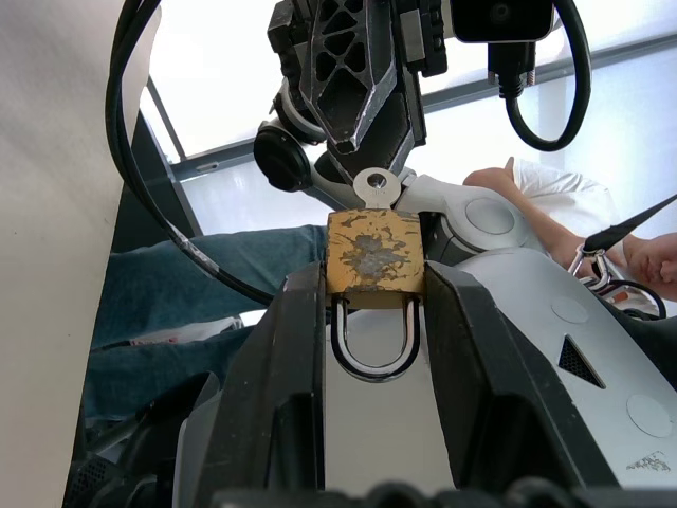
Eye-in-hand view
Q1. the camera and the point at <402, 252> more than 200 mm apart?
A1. no

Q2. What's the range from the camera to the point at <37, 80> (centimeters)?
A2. 25.2 cm

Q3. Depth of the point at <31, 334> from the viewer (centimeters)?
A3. 19.2 cm

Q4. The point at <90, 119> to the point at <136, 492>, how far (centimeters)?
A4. 26.2 cm

